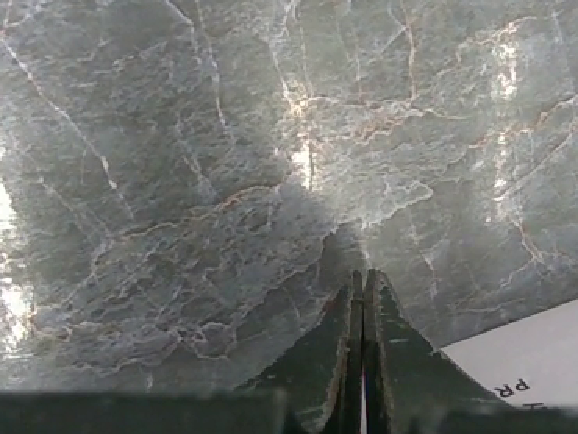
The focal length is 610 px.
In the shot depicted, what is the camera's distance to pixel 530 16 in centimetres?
14.1

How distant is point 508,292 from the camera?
0.170 metres

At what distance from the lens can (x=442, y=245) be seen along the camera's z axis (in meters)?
0.159

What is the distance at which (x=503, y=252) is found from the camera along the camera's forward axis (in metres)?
0.165

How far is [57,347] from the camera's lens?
0.144 m

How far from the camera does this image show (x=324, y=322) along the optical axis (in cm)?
11.0

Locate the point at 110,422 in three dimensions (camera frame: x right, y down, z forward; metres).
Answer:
(-0.010, 0.011, 0.035)

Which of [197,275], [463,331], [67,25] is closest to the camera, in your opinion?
[67,25]

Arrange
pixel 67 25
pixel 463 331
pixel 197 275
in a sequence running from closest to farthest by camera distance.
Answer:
pixel 67 25, pixel 197 275, pixel 463 331

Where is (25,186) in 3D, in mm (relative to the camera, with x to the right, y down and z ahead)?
(-52, -6, 130)

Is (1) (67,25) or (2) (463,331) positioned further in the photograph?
(2) (463,331)

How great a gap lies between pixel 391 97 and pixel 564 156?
55 millimetres

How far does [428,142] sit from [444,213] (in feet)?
0.066

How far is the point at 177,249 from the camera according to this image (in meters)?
0.142

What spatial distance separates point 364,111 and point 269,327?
0.191 ft

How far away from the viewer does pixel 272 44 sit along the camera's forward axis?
0.130 metres

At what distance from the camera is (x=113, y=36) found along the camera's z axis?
0.403 feet

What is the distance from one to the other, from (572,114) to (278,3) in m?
0.083

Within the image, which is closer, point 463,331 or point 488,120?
point 488,120

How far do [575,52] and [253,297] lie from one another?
0.335 feet

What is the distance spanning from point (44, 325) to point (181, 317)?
0.029 meters

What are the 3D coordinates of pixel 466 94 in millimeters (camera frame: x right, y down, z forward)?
(43, -30, 145)
